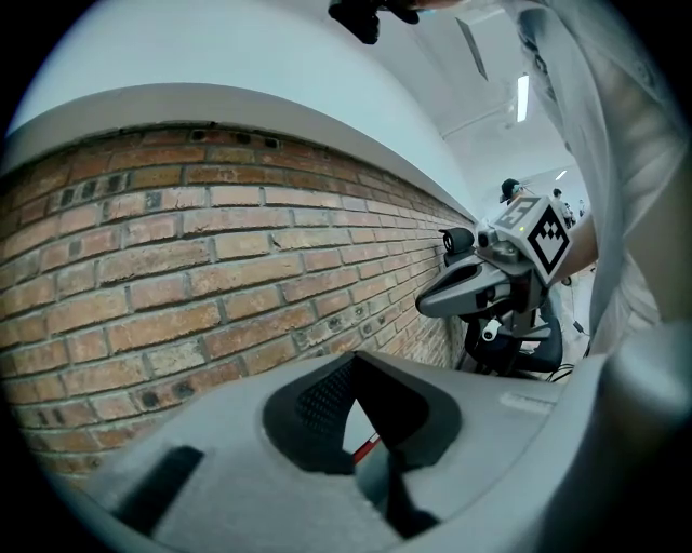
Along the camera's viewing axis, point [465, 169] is 2668 mm out.
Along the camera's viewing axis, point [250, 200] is 318 mm out.
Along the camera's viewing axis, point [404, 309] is 650 mm out.
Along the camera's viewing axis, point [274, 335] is 316 mm out.
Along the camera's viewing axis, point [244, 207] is 309 mm out.
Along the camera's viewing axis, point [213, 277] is 257 mm out.
